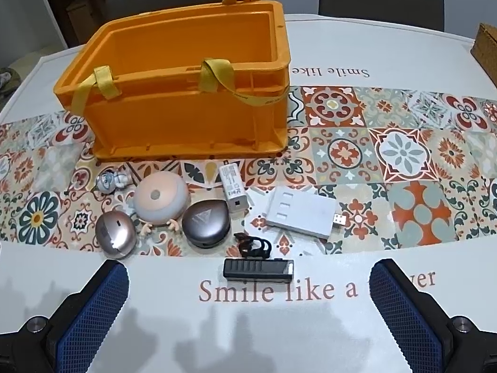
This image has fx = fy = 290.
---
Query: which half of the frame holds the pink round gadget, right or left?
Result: Left.
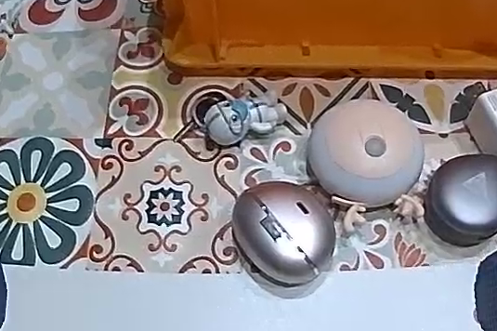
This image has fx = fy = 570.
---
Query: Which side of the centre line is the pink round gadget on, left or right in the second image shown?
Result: Right.
